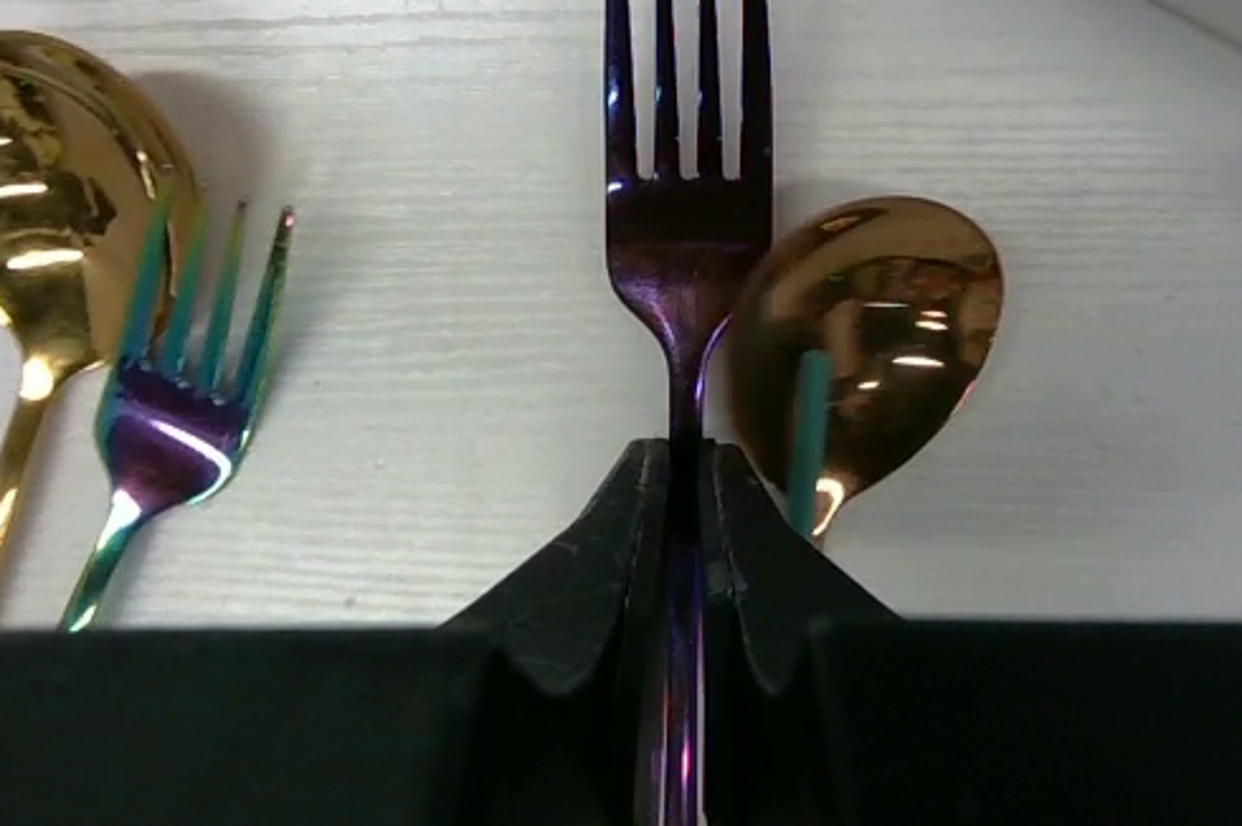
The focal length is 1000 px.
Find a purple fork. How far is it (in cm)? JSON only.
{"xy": [688, 239], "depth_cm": 14.0}
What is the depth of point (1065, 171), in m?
0.151
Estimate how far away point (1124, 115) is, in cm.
15.0
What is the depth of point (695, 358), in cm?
14.2
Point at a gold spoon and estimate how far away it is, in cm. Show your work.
Pixel: (885, 285)
Endpoints: (775, 246), (938, 429)
Size in pixels = sqrt((938 - 775)^2 + (429 - 246)^2) = 245 px
Physical size ≈ 3.6 cm
Depth = focal length * physical size / size in pixels = 1000 * 3.6 / 245 = 14.7 cm
